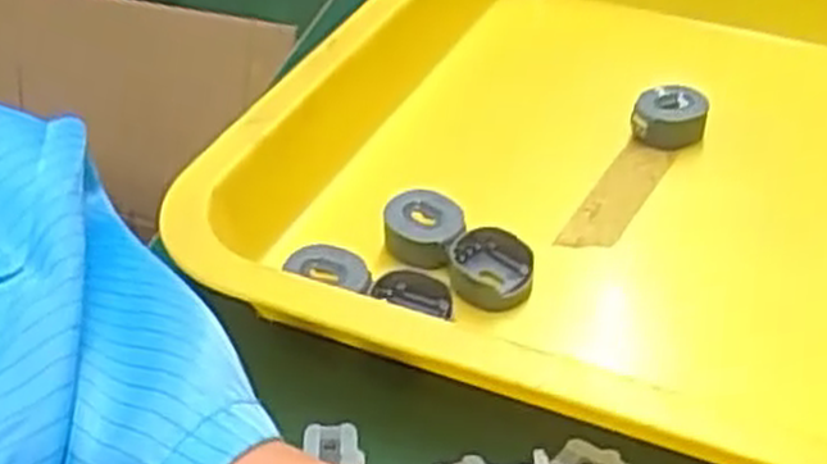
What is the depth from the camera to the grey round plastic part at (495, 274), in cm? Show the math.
Edges: (447, 268), (534, 268)
Real span across the line of sight: about 2.9 cm
Span in the image = 534 - 447 = 87 px
Focal length: about 1030 px
Depth = focal length * real span / span in the image = 1030 * 2.9 / 87 = 34.3 cm
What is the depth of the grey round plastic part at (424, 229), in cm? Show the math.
Edges: (383, 228), (465, 228)
Real span across the line of sight: about 2.8 cm
Span in the image = 465 - 383 = 82 px
Depth = focal length * real span / span in the image = 1030 * 2.8 / 82 = 35.2 cm
